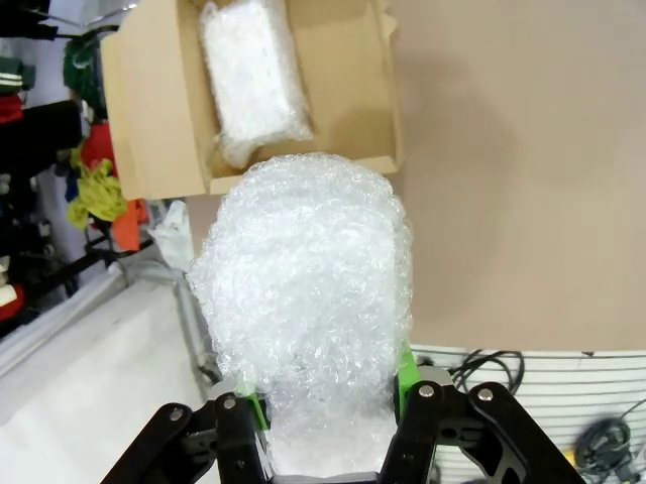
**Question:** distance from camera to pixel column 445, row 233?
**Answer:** The estimated depth of pixel column 445, row 233 from the camera is 38.0 centimeters.

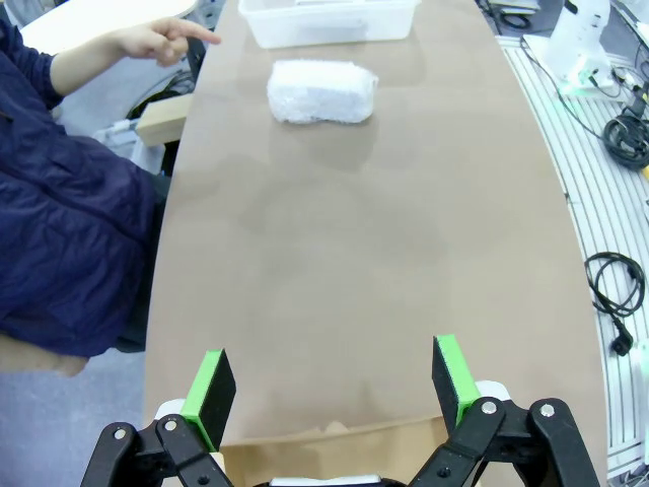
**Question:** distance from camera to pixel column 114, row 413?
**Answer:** The estimated depth of pixel column 114, row 413 from the camera is 127.2 centimeters.

